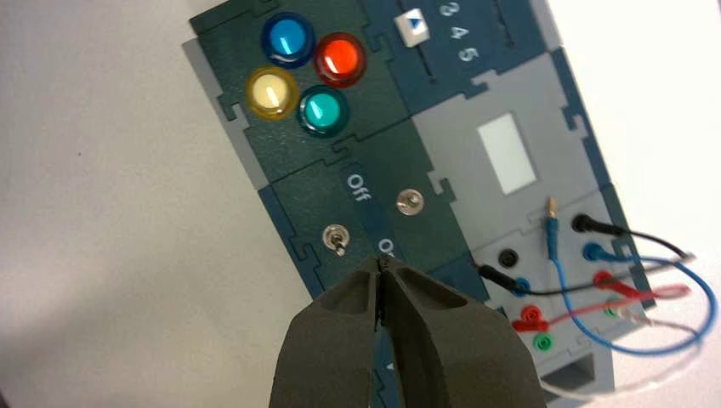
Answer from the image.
### Verify: width of the top switch at <411, 203> > 4.5 cm?
No

### Where along the depth axis is the slider at <414, 25>, counting from the camera?
Depth: 20.8 cm.

